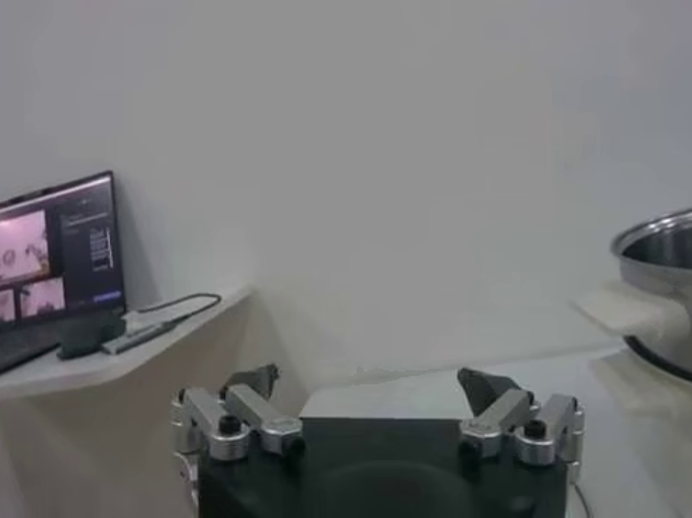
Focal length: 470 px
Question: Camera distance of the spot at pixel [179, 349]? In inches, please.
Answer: About 33.2 in.

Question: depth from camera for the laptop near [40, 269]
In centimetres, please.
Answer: About 83.3 cm.

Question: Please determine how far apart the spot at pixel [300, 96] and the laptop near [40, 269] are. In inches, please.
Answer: About 22.1 in.

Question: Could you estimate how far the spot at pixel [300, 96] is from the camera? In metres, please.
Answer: About 0.737 m.

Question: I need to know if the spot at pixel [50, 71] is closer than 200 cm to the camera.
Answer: Yes.

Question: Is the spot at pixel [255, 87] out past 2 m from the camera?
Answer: No.

